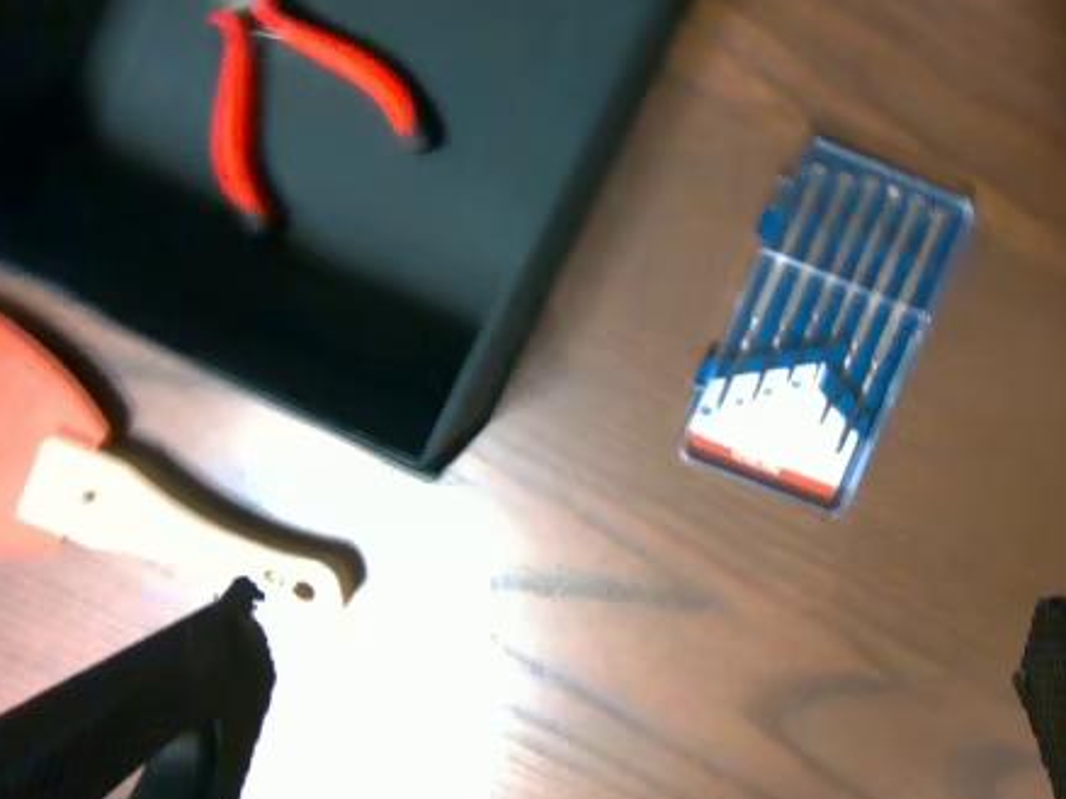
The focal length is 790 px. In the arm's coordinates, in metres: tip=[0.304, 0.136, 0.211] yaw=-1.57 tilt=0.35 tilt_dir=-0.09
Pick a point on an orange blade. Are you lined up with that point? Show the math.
Orange blade: pixel (1, 399)
Going straight down, the gripper lands at: (624, 418)
Error right in the picture ≈ -0.241 m
Error up in the picture ≈ 0.008 m
Picture right, in the arm's axes = (cos(yaw), sin(yaw)) = (cos(-1.57), sin(-1.57)) = (0.001, -1.000)
Picture up, in the arm's axes = (-sin(yaw), cos(yaw)) = (1.000, 0.001)
Move = error right · picture right + error up · picture up = -0.241 · (0.001, -1.000) + 0.008 · (1.000, 0.001) = (0.008, 0.241) m
Goal = tip + move = (0.304, 0.136) + (0.008, 0.241) = (0.312, 0.377) m
Distance to move = √(0.008² + 0.241²) = 0.241 m
Lined up (within 0.02 m)? 0.241 ≥ 0.02, so no
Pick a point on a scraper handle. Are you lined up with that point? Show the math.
Scraper handle: pixel (93, 501)
Going straight down, the gripper lands at: (624, 418)
Error right in the picture ≈ -0.212 m
Error up in the picture ≈ -0.034 m
Picture right, in the arm's axes = (cos(yaw), sin(yaw)) = (cos(-1.57), sin(-1.57)) = (0.001, -1.000)
Picture up, in the arm's axes = (-sin(yaw), cos(yaw)) = (1.000, 0.001)
Move = error right · picture right + error up · picture up = -0.212 · (0.001, -1.000) + (-0.034) · (1.000, 0.001) = (-0.034, 0.212) m
Goal = tip + move = (0.304, 0.136) + (-0.034, 0.212) = (0.270, 0.348) m
Distance to move = √((-0.034)² + 0.212²) = 0.215 m
Lined up (within 0.02 m)? 0.215 ≥ 0.02, so no
